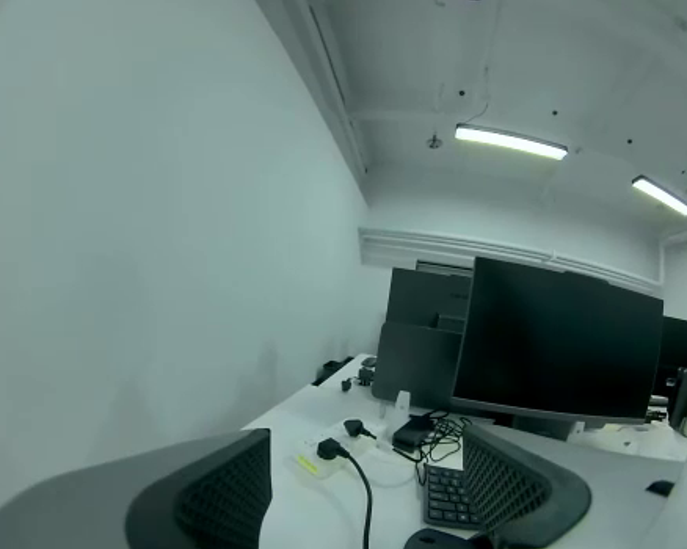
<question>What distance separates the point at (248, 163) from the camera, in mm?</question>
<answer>1213mm</answer>
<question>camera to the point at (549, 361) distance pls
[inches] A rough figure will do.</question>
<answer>14in</answer>
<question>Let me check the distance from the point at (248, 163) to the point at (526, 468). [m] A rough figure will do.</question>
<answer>1.45m</answer>
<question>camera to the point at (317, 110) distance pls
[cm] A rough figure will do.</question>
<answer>180cm</answer>
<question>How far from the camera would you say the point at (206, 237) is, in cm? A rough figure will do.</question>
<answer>102cm</answer>
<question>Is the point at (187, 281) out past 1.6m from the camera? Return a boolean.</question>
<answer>False</answer>
